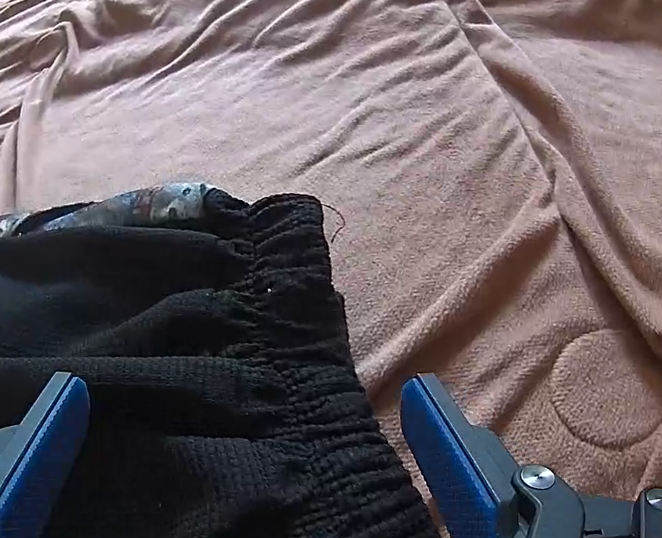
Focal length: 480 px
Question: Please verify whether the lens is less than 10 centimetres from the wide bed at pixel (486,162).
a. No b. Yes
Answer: a. No

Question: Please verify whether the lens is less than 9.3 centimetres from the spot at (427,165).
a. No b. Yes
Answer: a. No

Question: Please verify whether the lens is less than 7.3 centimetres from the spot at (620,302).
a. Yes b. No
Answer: b. No

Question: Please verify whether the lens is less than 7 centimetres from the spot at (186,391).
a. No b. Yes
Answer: a. No

